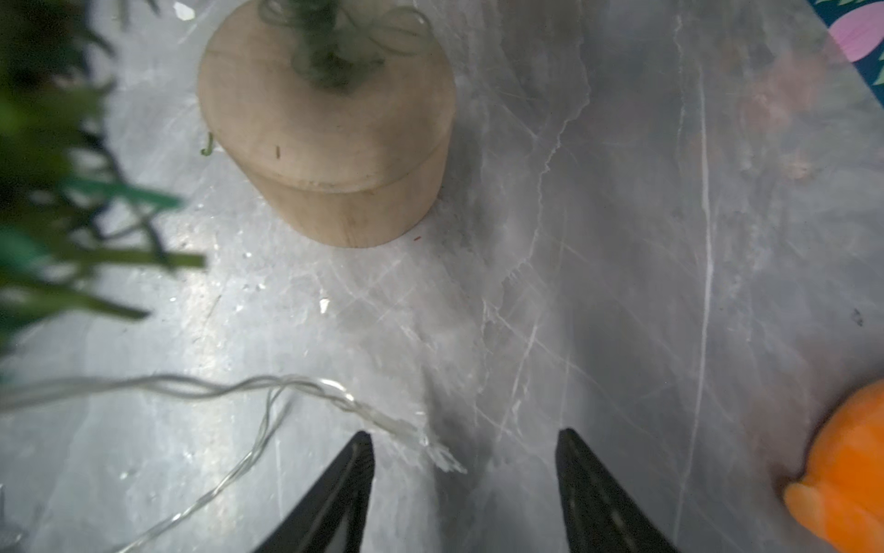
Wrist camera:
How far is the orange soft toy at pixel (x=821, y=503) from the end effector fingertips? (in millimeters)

About 177mm.

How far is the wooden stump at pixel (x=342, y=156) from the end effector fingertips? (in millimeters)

About 99mm.

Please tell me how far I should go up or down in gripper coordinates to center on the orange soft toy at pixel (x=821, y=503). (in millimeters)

64mm down.

